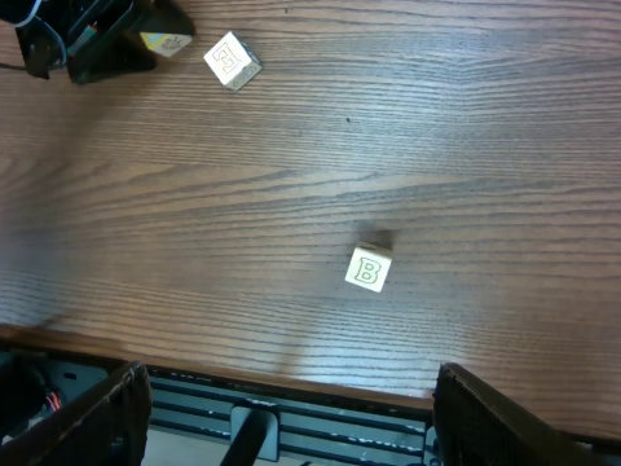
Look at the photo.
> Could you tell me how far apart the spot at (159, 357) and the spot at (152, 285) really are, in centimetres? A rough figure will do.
roughly 8 centimetres
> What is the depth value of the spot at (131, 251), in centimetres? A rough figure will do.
roughly 41 centimetres
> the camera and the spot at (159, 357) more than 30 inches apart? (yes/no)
no
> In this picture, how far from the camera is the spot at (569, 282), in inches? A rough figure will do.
roughly 13 inches
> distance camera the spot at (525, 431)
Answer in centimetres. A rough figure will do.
roughly 6 centimetres
